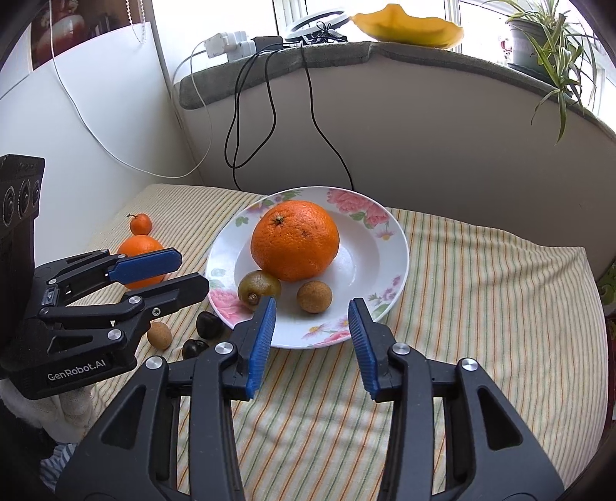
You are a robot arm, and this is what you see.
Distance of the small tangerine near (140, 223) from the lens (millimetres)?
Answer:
about 292 millimetres
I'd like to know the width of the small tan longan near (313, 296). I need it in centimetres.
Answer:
about 2.8 centimetres
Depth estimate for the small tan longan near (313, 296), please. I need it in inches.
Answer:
about 6.9 inches
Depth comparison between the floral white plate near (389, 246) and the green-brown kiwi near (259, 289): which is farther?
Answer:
the floral white plate
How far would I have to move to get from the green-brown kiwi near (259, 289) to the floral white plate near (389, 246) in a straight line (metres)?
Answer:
about 0.115 metres
